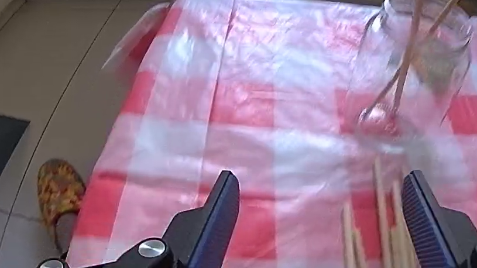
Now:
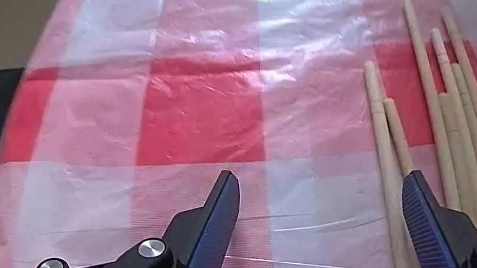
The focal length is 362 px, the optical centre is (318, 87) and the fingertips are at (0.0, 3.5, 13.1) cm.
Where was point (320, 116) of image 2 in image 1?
[311, 237]
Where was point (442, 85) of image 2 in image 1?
[393, 221]
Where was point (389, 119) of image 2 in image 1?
[355, 241]
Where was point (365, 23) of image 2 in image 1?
[346, 175]
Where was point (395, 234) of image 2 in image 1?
out of view
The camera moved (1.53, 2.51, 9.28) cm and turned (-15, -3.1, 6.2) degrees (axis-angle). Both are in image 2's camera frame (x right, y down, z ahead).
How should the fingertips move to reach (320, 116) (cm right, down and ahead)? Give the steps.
In image 1: (311, 237)
Lens distortion: small
With the camera's turn undone = (311, 237) rotated by (15, 3.1, -6.2) degrees = (341, 134)
Disparity in x = 341 - 320 = 21 px
Pixels from centre = 341 - 318 = 23 px
Depth = (focal length × move right - pixels from centre × move ahead) / disparity = (362 × 1.53 - 23 × 9.28) / 21 = (553.86 - 213.44) / 21 = 340.42 / 21 = 16.2 cm
Right of the camera = (x - centre x) × depth / focal length = (320 - 318) × 16.2 / 362 = 0.1 cm
Down from the camera = (y - centre y) × depth / focal length = (116 - 87) × 16.2 / 362 = 1.3 cm
From the fingertips = (right, down, depth) - fingertips = (0.1, 1.3, 16.2) - (0.0, 3.5, 13.1) = (0.1, -2.2, 3.1) cm
Would the fingertips close on that exact spot? no
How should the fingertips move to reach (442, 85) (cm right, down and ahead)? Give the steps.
In image 1: (393, 221)
Lens distortion: too large to triangulate
Estimated depth ≈ 16.7 cm
Right of the camera ≈ 6.0 cm
Down from the camera ≈ -0.1 cm
From the fingertips = (right, down, depth) - fingertips = (6.0, -0.1, 16.7) - (0.0, 3.5, 13.1) = (6.0, -3.6, 3.6) cm
Would the fingertips close on that exact spot? no
